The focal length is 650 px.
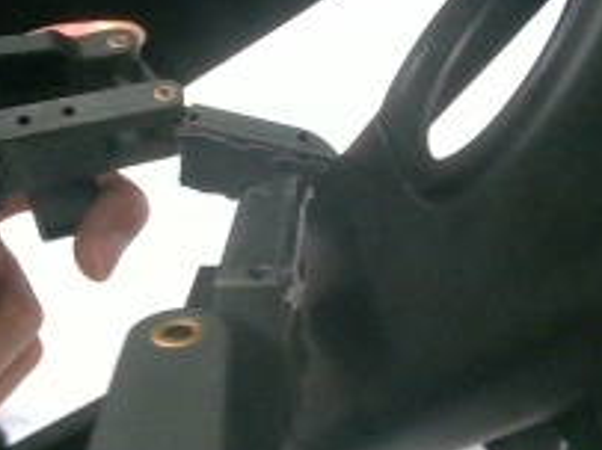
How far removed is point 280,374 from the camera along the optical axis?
75 mm

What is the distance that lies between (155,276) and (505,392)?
295 mm

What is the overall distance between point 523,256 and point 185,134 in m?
0.109

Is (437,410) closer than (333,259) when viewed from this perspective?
Yes

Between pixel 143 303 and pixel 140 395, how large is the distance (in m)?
0.278

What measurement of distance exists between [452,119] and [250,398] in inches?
11.44

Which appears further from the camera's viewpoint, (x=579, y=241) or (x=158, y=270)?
(x=158, y=270)

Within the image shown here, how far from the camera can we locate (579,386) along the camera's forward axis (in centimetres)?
6.1

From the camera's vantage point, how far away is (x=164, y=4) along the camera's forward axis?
106.3 centimetres

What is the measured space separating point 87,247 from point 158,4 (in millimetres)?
978

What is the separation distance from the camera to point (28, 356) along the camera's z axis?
199 millimetres

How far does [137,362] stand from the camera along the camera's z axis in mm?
67

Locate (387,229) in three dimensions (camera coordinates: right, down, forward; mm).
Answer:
(12, 1, 92)

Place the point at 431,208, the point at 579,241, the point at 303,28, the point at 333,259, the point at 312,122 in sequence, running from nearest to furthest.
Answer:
the point at 579,241
the point at 431,208
the point at 333,259
the point at 312,122
the point at 303,28

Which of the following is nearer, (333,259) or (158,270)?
(333,259)

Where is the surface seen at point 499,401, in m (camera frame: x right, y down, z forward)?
(0.020, 0.018, 0.066)

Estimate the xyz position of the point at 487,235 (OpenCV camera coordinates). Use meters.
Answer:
(0.020, 0.001, 0.069)

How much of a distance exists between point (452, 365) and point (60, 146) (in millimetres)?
114

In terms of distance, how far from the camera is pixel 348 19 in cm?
45.3

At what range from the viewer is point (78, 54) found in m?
0.162

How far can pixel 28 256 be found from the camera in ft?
1.294

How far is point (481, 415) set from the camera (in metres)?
0.068

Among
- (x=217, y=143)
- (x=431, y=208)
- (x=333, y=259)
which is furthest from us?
(x=217, y=143)
